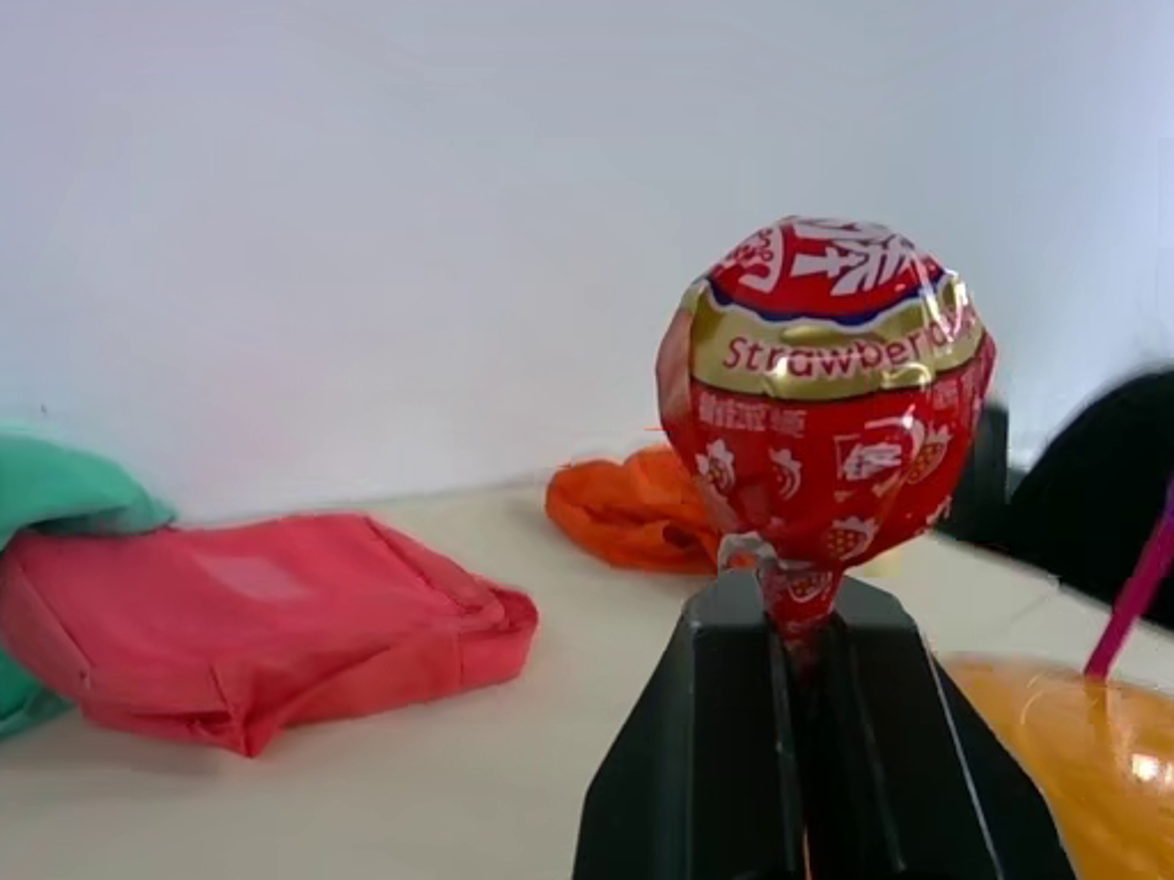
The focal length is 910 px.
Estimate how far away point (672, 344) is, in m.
0.076
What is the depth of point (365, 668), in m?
0.418
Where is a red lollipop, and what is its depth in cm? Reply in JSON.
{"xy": [826, 381], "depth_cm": 6.8}
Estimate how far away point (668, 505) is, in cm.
67.2
